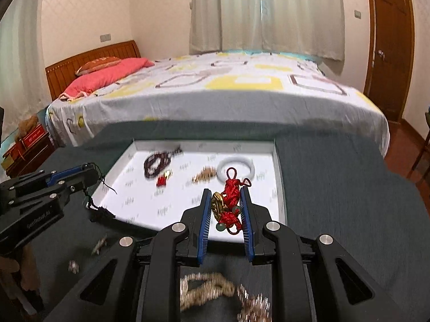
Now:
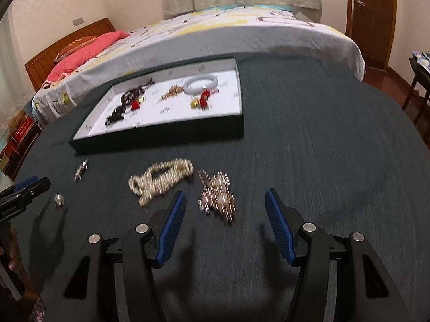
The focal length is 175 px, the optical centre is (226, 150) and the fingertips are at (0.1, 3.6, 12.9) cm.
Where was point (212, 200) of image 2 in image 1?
[251, 318]
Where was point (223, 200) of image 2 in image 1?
out of view
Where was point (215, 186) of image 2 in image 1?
[256, 309]
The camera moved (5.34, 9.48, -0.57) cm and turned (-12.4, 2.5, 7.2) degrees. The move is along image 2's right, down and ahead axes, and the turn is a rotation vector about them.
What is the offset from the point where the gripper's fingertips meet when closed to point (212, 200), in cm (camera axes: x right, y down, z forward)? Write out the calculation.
Same point in image 1: (251, 318)
Lens distortion: too large to triangulate
Depth ≈ 15.6 cm
Right of the camera ≈ -1.3 cm
Down from the camera ≈ 4.6 cm
Offset = (right, down, depth) − fingertips = (-1.3, 4.6, 15.6) − (0.1, 3.6, 12.9) = (-1.4, 1.0, 2.7) cm
Would the fingertips close on that exact spot? no
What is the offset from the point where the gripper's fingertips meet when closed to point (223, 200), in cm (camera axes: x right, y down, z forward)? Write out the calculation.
Same point in image 1: out of view, so can't triangulate
Depth ≈ 14.6 cm
Right of the camera = (x − centre x) × depth / focal length = (223 − 226) × 14.6 / 175 = -0.3 cm
Down from the camera = (y − centre y) × depth / focal length = (200 − 150) × 14.6 / 175 = 4.2 cm
Offset = (right, down, depth) − fingertips = (-0.3, 4.2, 14.6) − (0.1, 3.6, 12.9) = (-0.4, 0.6, 1.7) cm
Would the fingertips close on that exact spot? maybe
